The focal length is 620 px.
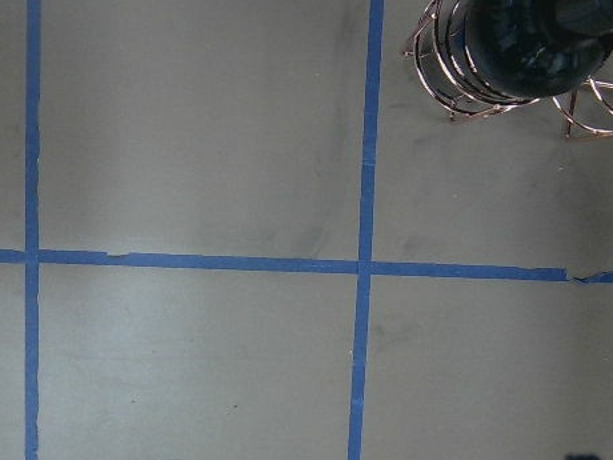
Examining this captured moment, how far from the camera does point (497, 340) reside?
46.2 cm

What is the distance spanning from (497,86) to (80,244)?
31.4 cm

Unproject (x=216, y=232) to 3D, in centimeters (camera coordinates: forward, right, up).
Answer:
(45.7, -6.6, -0.2)

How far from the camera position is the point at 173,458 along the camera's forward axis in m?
0.471

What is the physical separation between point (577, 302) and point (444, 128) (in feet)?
0.546

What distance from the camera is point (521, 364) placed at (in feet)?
1.521

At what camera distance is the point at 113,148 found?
17.78 inches

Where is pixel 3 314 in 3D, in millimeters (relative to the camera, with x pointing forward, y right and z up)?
(462, -224, -62)

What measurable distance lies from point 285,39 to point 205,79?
0.210 feet

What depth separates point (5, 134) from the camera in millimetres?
451

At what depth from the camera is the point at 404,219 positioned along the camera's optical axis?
1.492 feet

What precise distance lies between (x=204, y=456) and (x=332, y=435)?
0.325 feet

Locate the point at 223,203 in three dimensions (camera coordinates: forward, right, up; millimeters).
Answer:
(455, -61, 19)

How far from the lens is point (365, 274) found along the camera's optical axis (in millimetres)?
459

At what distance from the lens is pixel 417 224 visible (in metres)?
0.455

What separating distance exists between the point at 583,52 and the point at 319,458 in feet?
1.121

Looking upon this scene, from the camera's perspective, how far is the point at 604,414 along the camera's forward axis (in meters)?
0.466

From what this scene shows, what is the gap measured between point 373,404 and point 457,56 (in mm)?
266
